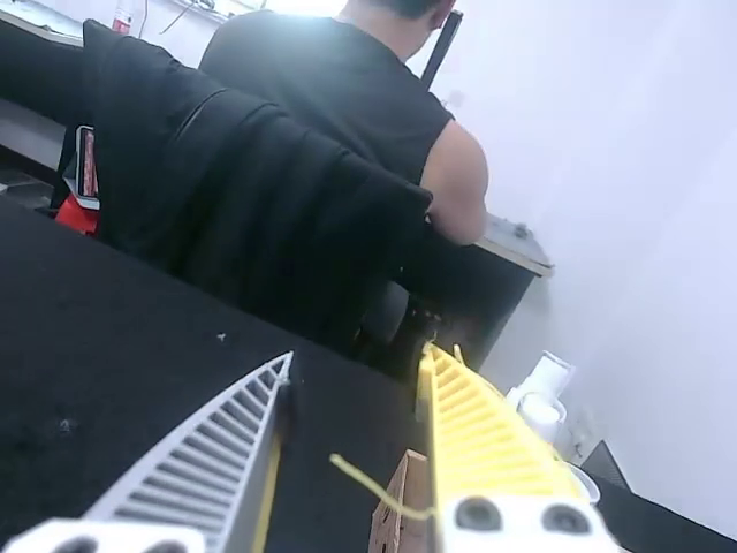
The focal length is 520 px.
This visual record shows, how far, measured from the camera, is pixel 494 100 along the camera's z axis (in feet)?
5.55

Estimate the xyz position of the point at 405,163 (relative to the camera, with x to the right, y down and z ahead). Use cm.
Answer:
(6.4, -13.1, 64.0)

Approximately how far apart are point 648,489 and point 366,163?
1035mm

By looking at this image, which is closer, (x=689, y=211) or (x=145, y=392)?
(x=145, y=392)

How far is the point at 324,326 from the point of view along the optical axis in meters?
0.62

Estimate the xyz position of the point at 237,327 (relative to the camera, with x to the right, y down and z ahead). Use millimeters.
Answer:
(-97, 48, 440)

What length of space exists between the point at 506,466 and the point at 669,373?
1.35m

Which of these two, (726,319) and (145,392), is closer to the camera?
(145,392)

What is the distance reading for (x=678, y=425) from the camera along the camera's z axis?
3.665ft

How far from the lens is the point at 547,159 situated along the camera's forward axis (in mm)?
1692

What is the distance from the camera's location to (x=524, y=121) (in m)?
1.69

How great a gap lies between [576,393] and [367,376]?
1343 mm

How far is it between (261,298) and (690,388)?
3.383 ft

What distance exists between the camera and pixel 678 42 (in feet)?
4.99

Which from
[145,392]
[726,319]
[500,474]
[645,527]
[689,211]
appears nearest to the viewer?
[500,474]

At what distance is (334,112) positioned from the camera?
62.3 cm

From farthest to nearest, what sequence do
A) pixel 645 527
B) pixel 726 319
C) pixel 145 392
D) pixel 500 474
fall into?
pixel 726 319
pixel 645 527
pixel 145 392
pixel 500 474

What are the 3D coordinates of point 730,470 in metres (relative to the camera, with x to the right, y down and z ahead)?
(0.679, 0.360, 0.937)

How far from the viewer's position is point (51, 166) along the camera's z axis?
6.443 ft

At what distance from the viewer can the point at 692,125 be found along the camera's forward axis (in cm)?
149.3

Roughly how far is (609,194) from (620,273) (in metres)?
0.24

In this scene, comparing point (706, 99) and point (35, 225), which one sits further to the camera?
point (706, 99)

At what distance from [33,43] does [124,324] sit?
1.93 m
